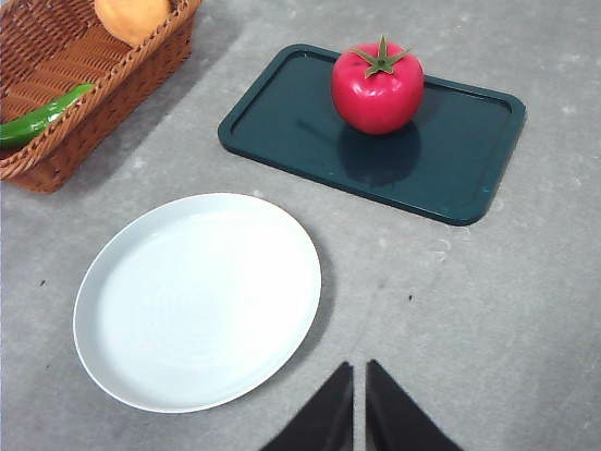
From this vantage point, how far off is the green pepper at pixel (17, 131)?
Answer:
~44.2 cm
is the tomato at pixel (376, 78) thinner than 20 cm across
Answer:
Yes
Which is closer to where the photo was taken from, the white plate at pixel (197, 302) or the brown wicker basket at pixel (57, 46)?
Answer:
The white plate
